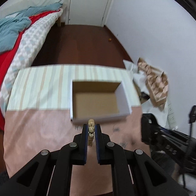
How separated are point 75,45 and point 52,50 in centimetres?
34.6

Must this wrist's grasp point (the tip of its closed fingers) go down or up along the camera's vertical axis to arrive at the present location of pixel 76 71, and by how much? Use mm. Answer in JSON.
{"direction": "up", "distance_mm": 158}

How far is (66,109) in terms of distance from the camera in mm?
301

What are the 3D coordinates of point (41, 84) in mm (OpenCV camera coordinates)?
(-221, -55, 315)

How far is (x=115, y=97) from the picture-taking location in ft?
1.204

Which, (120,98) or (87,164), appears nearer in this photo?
(87,164)

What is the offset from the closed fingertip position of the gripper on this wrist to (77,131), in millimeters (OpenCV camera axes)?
(-55, 67, 149)

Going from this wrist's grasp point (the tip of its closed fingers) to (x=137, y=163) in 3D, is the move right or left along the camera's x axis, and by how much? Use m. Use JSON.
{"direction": "right", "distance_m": 0.041}

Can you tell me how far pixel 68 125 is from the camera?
0.913 ft

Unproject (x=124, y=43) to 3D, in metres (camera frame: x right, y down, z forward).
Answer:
(0.452, -0.901, 1.287)

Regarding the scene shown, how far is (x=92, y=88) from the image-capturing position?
33.1 centimetres

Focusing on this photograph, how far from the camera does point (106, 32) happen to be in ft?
5.528

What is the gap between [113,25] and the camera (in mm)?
1482

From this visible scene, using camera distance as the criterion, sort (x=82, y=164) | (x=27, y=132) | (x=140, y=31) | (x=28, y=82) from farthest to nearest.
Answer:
(x=140, y=31) → (x=28, y=82) → (x=27, y=132) → (x=82, y=164)

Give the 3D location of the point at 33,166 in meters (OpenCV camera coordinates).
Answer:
(-0.045, 0.049, 0.039)

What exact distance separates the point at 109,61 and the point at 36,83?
105.4cm

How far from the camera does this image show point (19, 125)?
0.222m

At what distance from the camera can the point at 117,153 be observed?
62mm

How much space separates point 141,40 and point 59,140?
1.290m

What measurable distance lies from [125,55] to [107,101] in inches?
49.64

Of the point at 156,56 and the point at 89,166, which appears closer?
the point at 89,166

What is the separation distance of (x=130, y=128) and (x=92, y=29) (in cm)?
208.7

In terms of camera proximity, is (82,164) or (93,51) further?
(93,51)

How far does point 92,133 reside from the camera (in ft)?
0.399

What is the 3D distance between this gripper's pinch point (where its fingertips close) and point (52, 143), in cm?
19.7

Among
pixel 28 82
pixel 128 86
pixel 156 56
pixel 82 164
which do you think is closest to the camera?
pixel 82 164

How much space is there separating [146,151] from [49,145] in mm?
370
